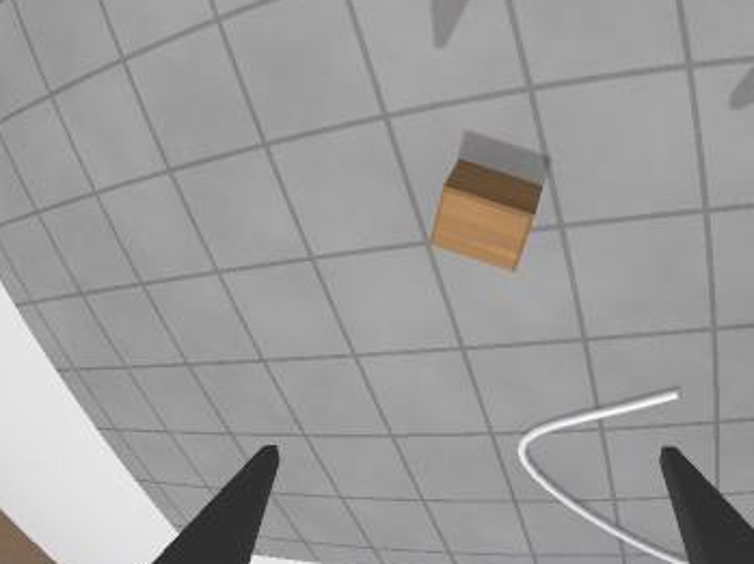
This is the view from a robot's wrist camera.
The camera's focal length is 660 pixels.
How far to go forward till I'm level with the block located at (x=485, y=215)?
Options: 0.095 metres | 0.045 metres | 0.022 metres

0.095 metres

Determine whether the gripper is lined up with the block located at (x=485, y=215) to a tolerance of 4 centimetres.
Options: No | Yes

Yes

